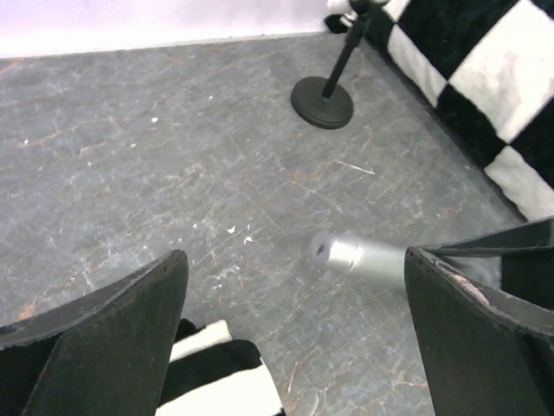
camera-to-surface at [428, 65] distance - 25.0 inches
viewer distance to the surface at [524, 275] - 10.9 inches
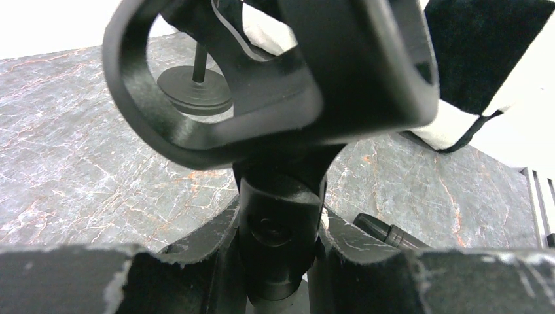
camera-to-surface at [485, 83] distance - 16.1 inches
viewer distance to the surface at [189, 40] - 21.4 inches
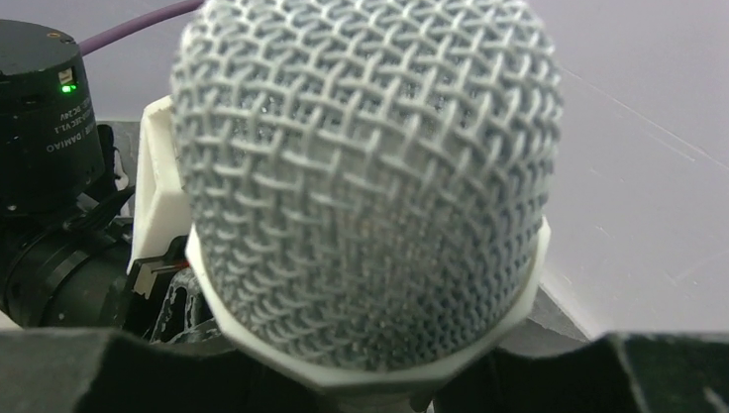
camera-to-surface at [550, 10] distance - 21.6 inches
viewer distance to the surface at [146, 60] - 23.9 inches
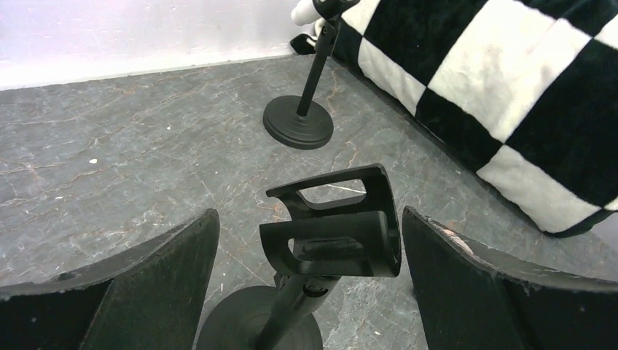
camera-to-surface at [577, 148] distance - 15.8 inches
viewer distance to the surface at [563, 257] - 18.9 inches
